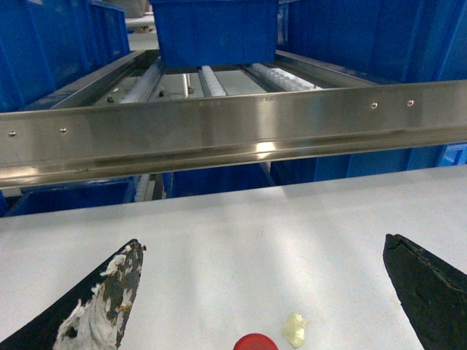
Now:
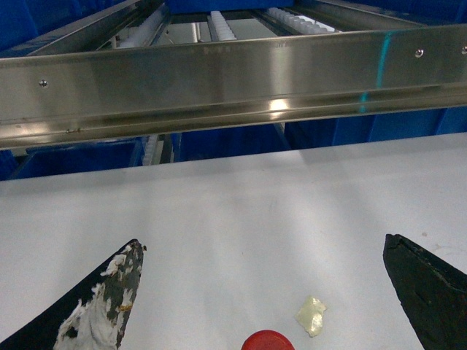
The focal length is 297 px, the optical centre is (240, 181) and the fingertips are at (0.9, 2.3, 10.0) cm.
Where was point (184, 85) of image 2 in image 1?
[180, 132]
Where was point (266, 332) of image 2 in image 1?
[253, 335]
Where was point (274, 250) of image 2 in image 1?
[260, 273]
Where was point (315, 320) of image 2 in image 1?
[298, 333]
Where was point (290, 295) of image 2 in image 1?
[275, 312]
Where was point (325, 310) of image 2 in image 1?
[307, 325]
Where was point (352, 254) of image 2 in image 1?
[331, 276]
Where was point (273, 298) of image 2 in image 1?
[260, 315]
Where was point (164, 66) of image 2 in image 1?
[164, 116]
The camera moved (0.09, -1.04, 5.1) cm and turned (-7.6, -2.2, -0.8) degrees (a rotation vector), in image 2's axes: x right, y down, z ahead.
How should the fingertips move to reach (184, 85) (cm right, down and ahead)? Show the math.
Match in image 1: (180, 132)
Lens distortion: small
Corrected for the turn = (180, 132) rotated by (7.6, 2.2, 0.8) degrees = (191, 90)
Disparity in x = 191 − 184 = 7 px, too small to triangulate
Depth ≈ 32.5 cm
Right of the camera = (x − centre x) × depth / focal length = (184 − 240) × 32.5 / 297 = -6.1 cm
Down from the camera = (y − centre y) × depth / focal length = (85 − 181) × 32.5 / 297 = -10.5 cm
Offset = (right, down, depth) − fingertips = (-6.1, -10.5, 32.5) − (0.9, 2.3, 10.0) = (-7.0, -12.8, 22.5) cm
Between the fingers? no
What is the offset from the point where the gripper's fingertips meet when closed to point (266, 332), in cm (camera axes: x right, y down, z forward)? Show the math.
Match in image 1: (253, 335)
Lens distortion: small
Corrected for the turn = (253, 335) rotated by (7.6, 2.2, 0.8) degrees = (262, 288)
Disparity in y = 288 − 332 = -44 px
Pixels from centre = 288 − 181 = 107 px
Depth = (focal length × move down − pixels from centre × move ahead) / disparity = (297 × (-1.04) − 107 × 5.1) / (-44) = (-308.88 − 545.7) / (-44) = -854.58 / (-44) = 19.4 cm
Right of the camera = (x − centre x) × depth / focal length = (266 − 240) × 19.4 / 297 = 1.7 cm
Down from the camera = (y − centre y) × depth / focal length = (332 − 181) × 19.4 / 297 = 9.9 cm
Offset = (right, down, depth) − fingertips = (1.7, 9.9, 19.4) − (0.9, 2.3, 10.0) = (0.8, 7.6, 9.4) cm
Between the fingers? no
